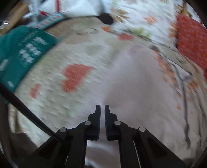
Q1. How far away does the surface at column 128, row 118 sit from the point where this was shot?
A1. 0.133 metres.

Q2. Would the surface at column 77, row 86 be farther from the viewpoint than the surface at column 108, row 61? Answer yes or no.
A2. No.

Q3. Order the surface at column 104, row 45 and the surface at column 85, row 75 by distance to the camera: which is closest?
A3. The surface at column 85, row 75.

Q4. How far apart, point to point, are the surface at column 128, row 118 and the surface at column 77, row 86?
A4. 0.127 metres.

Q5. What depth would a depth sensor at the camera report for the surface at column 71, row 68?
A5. 0.206 metres.

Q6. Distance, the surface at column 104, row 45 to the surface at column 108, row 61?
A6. 0.098 metres.

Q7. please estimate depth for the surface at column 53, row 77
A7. 0.186 metres.

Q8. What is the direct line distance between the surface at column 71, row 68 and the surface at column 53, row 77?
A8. 0.058 metres.

